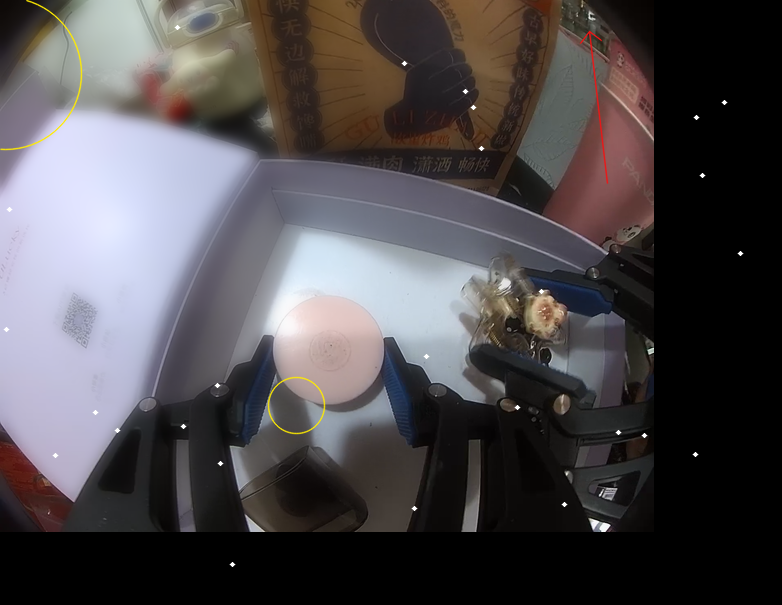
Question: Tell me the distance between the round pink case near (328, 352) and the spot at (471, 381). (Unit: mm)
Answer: It comes to 86 millimeters.

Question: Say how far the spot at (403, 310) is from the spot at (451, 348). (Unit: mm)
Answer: The distance is about 36 millimeters.

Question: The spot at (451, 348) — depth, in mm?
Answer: Its depth is about 124 millimeters.

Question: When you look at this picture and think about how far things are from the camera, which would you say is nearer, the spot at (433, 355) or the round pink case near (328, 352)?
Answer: The round pink case near (328, 352), by the look of it.

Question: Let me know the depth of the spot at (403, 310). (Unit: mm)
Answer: Roughly 137 millimeters from the viewpoint.

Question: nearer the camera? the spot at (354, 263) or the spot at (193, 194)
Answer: It's the spot at (193, 194).

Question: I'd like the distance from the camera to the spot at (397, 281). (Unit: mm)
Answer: 144 millimeters from the camera.

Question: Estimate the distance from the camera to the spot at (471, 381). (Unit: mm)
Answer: I'd say 115 millimeters.

